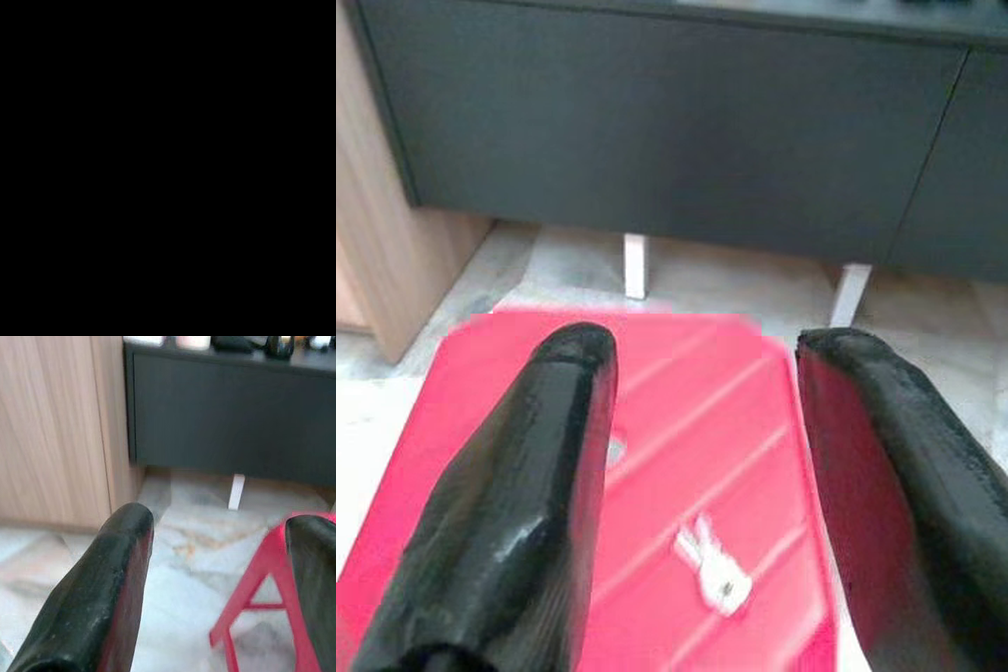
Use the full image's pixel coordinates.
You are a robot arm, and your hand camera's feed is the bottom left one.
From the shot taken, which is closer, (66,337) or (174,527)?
(66,337)

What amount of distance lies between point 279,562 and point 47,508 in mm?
704

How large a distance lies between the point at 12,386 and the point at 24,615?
1.818ft

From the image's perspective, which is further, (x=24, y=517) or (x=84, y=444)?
(x=24, y=517)

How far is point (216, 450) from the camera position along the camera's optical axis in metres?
0.920

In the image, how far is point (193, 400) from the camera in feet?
2.756

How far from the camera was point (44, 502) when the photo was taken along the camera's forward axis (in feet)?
2.992

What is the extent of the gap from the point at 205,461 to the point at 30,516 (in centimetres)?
54.7

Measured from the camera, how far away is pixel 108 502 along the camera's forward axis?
2.902 ft

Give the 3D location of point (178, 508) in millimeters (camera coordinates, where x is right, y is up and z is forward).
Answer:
(40, -18, 1183)

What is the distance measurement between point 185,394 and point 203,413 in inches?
2.82

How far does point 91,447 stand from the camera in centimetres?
77.4

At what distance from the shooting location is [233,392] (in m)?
0.814

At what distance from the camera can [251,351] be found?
31.90 inches

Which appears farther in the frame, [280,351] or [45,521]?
[45,521]

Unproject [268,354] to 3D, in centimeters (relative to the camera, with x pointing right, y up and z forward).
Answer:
(26.8, 40.1, 80.9)

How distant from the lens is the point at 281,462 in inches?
35.96
